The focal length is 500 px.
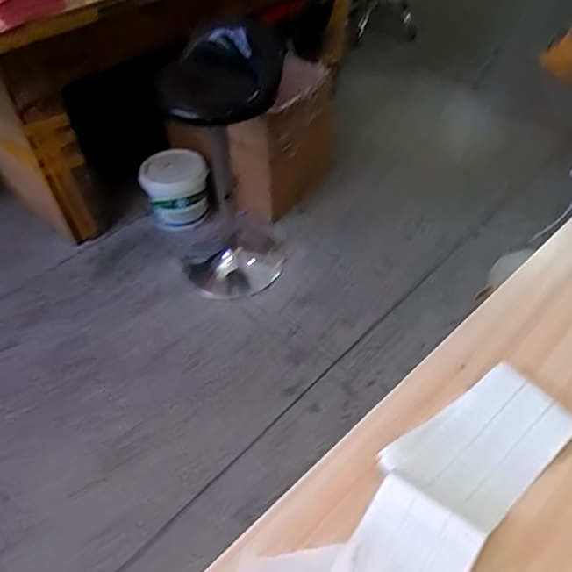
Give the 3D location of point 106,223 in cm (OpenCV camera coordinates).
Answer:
(-67.8, -23.7, 190.2)

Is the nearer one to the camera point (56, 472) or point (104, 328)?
point (56, 472)

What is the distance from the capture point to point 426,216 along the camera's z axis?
193.0cm

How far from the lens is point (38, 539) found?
1.232 m

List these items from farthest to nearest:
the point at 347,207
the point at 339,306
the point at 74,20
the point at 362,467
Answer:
1. the point at 347,207
2. the point at 339,306
3. the point at 74,20
4. the point at 362,467

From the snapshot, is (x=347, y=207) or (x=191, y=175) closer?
(x=191, y=175)

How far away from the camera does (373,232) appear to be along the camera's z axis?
74.56 inches

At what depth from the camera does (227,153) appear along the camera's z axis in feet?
5.437

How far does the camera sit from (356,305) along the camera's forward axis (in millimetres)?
1673

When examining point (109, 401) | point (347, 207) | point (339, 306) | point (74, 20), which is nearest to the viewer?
point (74, 20)

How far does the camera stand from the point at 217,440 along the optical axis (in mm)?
1391

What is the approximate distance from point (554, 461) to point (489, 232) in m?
1.470

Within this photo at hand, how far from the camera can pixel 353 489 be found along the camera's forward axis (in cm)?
53.4

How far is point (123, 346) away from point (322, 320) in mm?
648

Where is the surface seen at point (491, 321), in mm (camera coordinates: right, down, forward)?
(275, 47, 673)

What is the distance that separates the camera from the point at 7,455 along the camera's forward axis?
1.378m

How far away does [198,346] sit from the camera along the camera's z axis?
160.5 centimetres

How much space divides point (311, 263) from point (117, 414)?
815 mm

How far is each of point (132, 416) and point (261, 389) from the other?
378 mm

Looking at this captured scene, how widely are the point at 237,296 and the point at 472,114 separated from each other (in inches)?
65.90

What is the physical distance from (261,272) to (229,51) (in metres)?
0.703

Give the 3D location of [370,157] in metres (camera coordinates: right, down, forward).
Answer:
(0.387, -0.587, 2.299)

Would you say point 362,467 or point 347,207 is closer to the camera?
point 362,467
